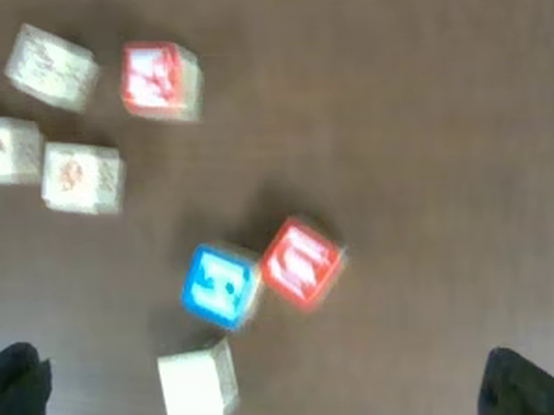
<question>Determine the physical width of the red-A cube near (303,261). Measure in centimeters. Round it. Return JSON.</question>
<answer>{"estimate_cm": 3}</answer>
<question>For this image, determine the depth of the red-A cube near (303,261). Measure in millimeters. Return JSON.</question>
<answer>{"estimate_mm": 289}</answer>
